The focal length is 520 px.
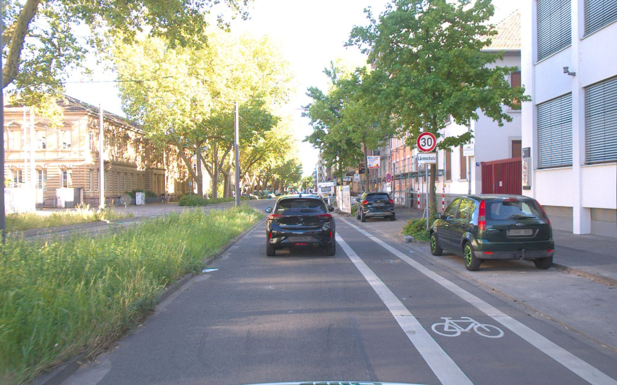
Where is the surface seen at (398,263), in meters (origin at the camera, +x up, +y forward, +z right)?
(-1.54, 11.29, 1.84)

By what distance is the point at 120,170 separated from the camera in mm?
68582

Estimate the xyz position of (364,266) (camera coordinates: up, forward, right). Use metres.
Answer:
(-1.53, 10.75, 1.07)

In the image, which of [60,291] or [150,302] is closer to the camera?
[60,291]

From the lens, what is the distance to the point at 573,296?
759cm

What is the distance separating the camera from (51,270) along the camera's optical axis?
5326 mm

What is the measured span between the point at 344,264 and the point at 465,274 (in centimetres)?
253

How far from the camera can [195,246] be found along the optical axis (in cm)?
1093

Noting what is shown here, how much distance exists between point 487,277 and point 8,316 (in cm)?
774

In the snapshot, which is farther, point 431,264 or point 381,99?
point 381,99

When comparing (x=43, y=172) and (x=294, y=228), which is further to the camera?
(x=43, y=172)

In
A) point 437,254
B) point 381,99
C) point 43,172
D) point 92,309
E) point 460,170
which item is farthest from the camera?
point 43,172

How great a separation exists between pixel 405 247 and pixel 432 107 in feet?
13.3

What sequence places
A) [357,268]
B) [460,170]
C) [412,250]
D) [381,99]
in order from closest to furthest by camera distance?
[357,268] → [412,250] → [381,99] → [460,170]

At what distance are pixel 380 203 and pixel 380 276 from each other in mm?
17467

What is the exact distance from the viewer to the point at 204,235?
42.9 ft

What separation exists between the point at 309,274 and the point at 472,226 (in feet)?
10.9

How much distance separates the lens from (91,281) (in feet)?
20.1

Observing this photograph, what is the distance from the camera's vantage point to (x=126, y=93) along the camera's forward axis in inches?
2297

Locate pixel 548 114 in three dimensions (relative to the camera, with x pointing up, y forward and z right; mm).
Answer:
(2540, 18326, 8306)

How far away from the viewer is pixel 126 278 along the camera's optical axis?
683 centimetres

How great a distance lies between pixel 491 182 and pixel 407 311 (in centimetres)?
1925

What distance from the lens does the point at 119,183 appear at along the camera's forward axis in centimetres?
6940
